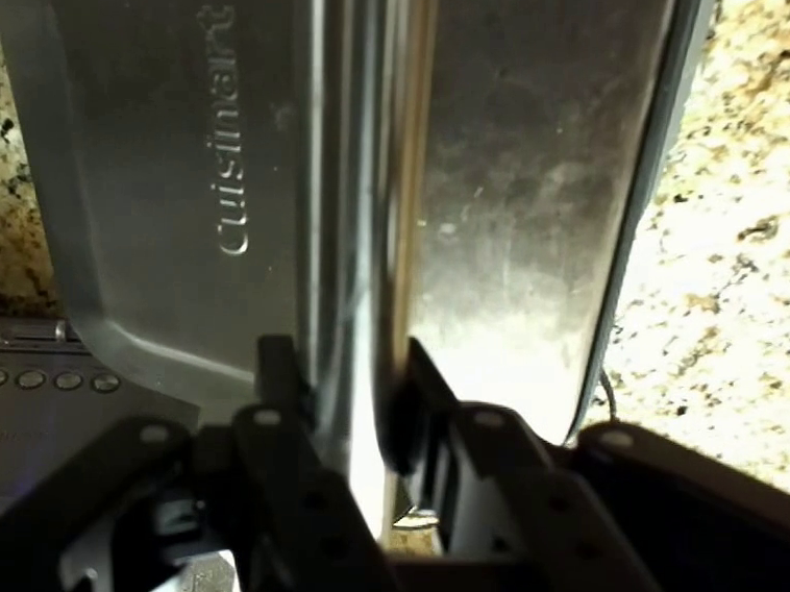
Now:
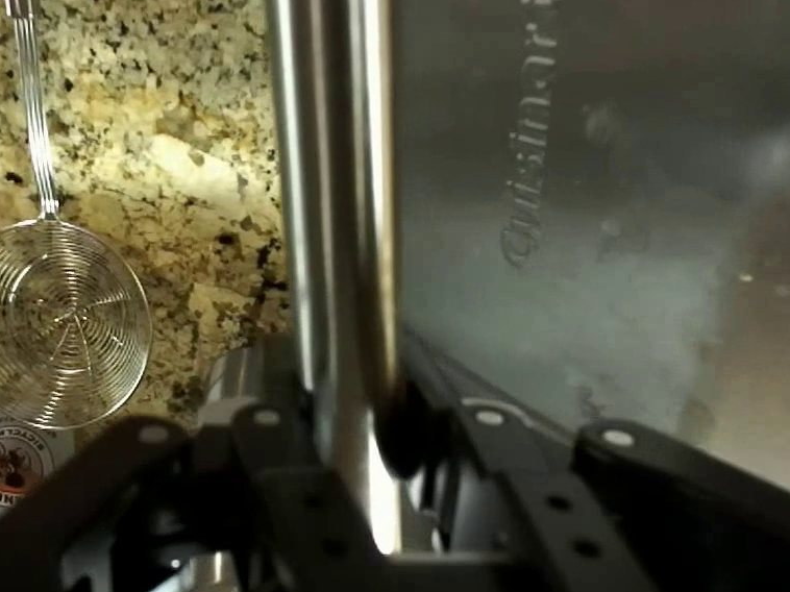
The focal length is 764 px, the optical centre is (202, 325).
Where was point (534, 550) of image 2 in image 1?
on the gripper
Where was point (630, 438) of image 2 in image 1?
on the gripper
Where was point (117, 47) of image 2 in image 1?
out of view
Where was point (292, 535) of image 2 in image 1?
on the gripper
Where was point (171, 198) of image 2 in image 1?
out of view
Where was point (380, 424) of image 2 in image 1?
moved
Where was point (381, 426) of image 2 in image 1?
moved
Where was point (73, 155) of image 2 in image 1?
out of view
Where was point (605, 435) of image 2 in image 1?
on the gripper
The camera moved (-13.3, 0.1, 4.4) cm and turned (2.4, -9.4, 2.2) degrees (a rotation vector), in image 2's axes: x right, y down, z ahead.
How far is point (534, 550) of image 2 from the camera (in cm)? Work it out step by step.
Match in image 1: it moves with the camera, so can't triangulate
Depth by eye: about 8.9 cm
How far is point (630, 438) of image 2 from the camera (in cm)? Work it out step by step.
Match in image 1: it moves with the camera, so can't triangulate
Depth by eye: about 12.0 cm
